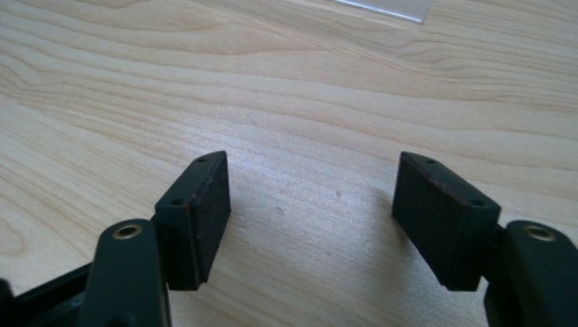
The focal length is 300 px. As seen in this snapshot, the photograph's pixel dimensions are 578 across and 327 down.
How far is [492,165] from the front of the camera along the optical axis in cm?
11.3

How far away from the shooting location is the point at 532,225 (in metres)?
0.059

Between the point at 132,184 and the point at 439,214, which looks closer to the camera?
the point at 439,214

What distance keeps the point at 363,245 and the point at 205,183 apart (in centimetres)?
5.8

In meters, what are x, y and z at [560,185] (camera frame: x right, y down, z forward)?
(0.101, 0.008, 0.109)

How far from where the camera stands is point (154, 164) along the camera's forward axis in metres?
0.115

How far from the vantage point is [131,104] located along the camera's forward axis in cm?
12.9

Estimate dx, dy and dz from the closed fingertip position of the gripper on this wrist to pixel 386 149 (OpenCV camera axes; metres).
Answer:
(0.030, -0.012, 0.005)

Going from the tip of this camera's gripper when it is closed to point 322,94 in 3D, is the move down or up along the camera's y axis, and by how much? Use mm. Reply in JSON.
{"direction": "up", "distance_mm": 37}

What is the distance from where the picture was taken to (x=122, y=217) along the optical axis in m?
0.105

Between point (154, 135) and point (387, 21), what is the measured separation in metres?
0.128

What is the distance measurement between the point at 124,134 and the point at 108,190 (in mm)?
25

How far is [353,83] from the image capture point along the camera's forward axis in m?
0.134

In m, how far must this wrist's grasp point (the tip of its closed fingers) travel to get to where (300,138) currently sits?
0.019

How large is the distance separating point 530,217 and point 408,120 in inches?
2.17

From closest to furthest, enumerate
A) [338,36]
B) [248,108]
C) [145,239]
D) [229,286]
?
1. [145,239]
2. [229,286]
3. [248,108]
4. [338,36]

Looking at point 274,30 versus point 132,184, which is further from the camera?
point 274,30

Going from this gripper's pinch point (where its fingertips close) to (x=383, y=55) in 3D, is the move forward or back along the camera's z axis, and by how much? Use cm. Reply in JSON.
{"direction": "forward", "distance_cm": 3.0}

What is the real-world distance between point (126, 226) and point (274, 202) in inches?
2.13

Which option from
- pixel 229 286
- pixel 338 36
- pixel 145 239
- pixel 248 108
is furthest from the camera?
pixel 338 36

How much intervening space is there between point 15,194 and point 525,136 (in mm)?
199

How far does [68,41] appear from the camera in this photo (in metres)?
0.149

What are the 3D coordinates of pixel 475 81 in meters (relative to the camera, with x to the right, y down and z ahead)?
(0.085, -0.038, 0.134)

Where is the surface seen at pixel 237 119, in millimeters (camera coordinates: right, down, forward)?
(-21, -18, 125)

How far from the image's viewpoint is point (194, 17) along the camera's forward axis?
0.516 feet

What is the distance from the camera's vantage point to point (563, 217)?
0.340 feet

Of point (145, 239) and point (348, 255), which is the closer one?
point (145, 239)
